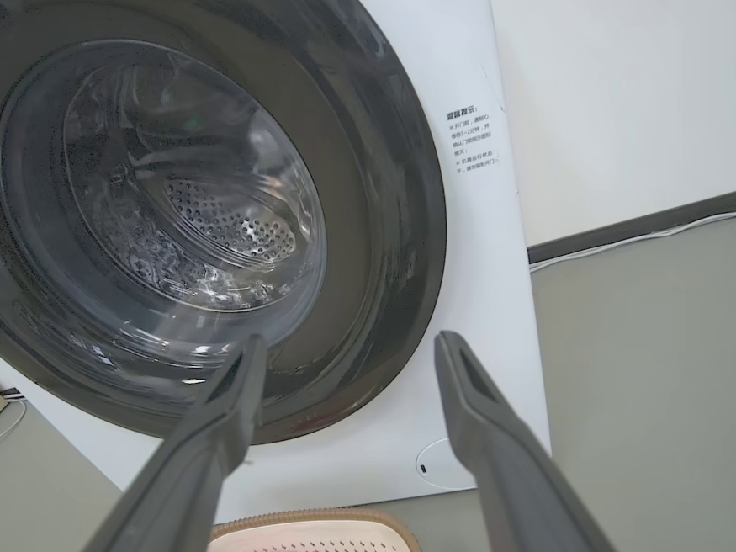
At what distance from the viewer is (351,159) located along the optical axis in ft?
0.921

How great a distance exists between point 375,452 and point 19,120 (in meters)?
0.500

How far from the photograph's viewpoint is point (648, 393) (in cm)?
57.9

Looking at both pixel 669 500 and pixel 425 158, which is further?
pixel 669 500

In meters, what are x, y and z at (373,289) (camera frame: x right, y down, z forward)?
(0.004, 0.012, 0.339)

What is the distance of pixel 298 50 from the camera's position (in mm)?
246

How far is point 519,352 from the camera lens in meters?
0.418

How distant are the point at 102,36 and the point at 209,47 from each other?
81 mm

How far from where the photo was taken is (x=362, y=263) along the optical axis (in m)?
0.326

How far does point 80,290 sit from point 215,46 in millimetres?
313

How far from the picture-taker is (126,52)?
272mm

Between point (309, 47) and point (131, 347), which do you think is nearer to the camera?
point (309, 47)

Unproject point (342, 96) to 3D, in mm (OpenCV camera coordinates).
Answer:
(-16, -113, 258)

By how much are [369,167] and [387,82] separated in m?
0.054

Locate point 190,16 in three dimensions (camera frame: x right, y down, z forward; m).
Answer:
(-0.109, -0.160, 0.243)

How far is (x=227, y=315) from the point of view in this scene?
0.442 metres

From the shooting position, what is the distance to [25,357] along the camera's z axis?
1.334 ft

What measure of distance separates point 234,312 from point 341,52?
0.961 ft

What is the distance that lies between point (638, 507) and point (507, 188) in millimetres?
410

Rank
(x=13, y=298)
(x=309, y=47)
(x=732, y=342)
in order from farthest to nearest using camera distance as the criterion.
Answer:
(x=732, y=342) > (x=13, y=298) > (x=309, y=47)

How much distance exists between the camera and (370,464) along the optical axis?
1.729 ft

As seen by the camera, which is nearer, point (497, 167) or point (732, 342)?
point (497, 167)

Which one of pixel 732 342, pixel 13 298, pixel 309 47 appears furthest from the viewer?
pixel 732 342
